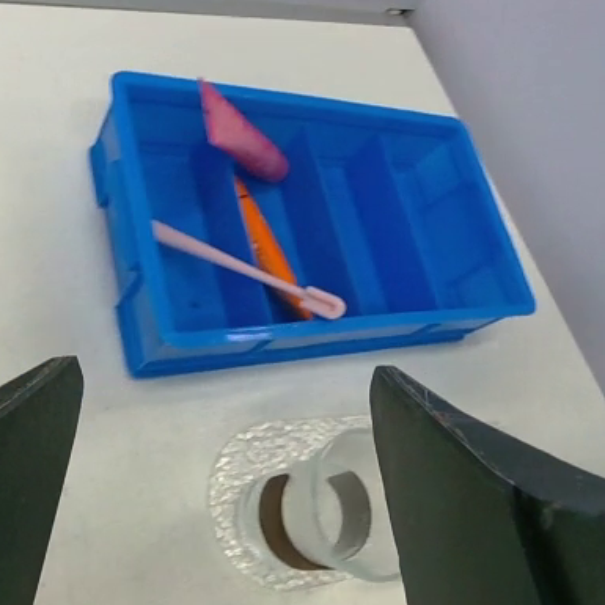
forward gripper travel left to the blue bin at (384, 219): 33.0 cm
side shift to align with the blue bin: right 12.6 cm
